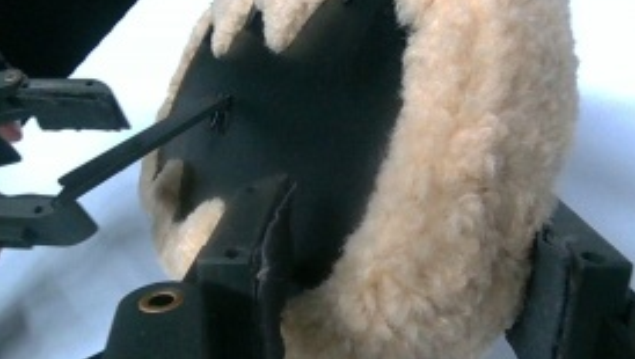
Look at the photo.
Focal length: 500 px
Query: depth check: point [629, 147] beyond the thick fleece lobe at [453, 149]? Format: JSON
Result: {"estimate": true}
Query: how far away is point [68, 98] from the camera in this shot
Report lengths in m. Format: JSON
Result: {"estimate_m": 0.212}
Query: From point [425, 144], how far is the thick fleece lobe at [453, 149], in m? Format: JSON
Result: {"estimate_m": 0.005}
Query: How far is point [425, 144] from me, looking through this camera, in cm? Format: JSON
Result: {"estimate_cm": 8.2}
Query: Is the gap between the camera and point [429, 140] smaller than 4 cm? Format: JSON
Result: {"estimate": false}
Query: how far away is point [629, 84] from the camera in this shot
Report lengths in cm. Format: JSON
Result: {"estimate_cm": 20.5}
